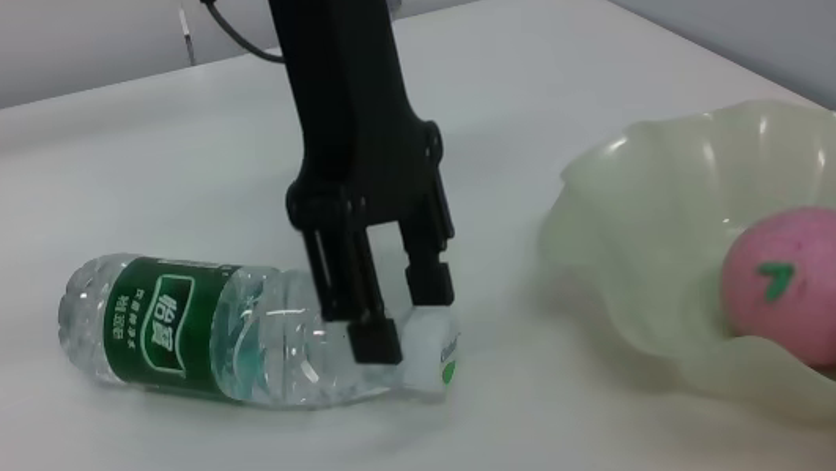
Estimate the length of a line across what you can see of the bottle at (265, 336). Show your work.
Physical size ≈ 18.2 cm
Edge pixels: (58, 312), (455, 359)
Size in pixels = √((455 − 58)² + (359 − 312)²) = 400 px
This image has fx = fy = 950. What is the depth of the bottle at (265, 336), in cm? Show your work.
Depth = focal length × physical size / size in pixels = 950 × 18.2 / 400 = 43.2 cm
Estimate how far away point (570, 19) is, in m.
0.797
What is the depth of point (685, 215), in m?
0.480
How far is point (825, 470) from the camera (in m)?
0.355
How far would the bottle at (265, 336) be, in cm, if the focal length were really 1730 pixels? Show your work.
Depth = focal length × physical size / size in pixels = 1730 × 18.2 / 400 = 78.7 cm
